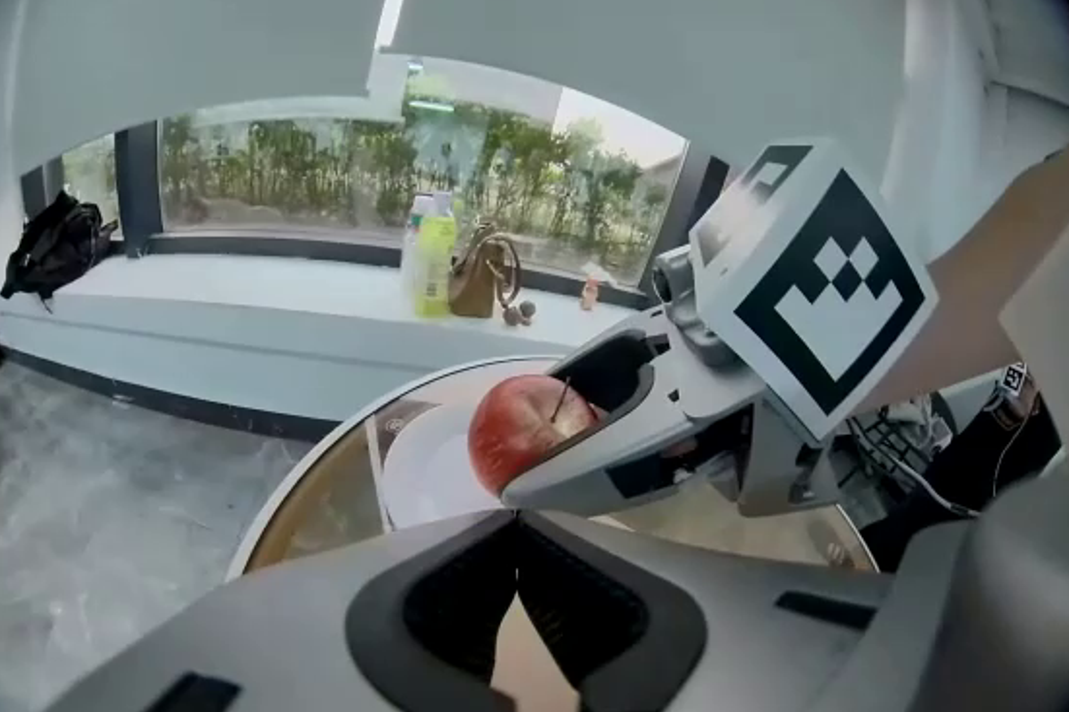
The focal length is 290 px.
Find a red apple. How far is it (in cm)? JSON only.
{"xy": [520, 433], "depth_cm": 15.0}
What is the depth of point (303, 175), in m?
0.64
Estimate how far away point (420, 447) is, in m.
0.21
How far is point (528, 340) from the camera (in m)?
0.58
